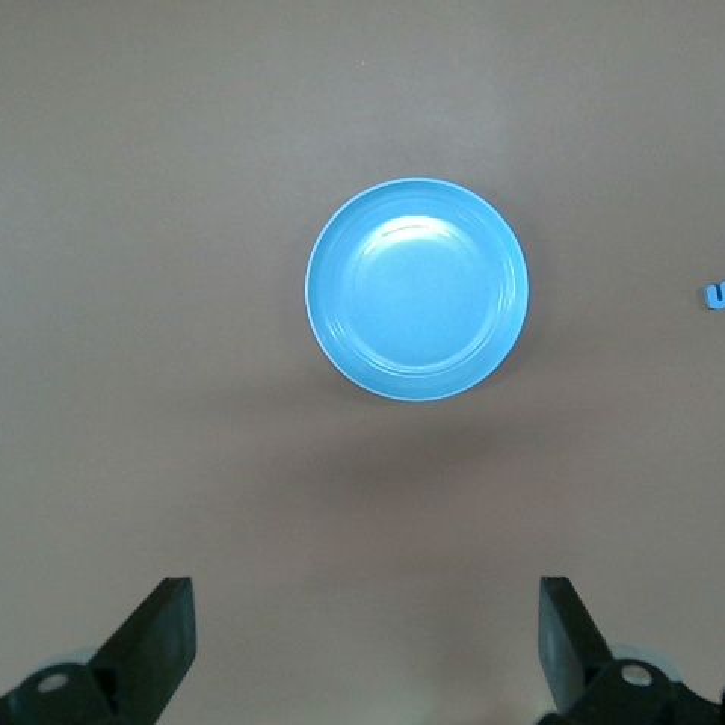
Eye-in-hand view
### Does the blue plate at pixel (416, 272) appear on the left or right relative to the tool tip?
Right.

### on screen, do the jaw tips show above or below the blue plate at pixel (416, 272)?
Below.

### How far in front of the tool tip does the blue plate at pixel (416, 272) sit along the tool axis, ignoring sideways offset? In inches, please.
Around 15 inches.

